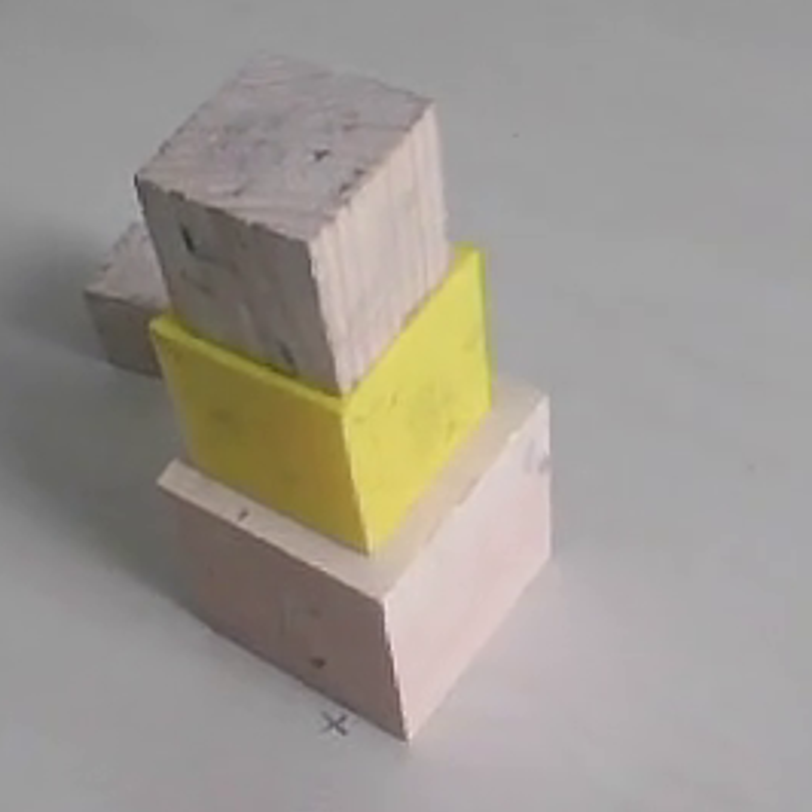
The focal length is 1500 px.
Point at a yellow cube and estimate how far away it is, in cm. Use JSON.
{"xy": [337, 462], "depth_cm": 37.0}
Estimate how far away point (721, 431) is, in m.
0.499
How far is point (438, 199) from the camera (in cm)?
34.4
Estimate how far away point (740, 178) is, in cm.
56.5
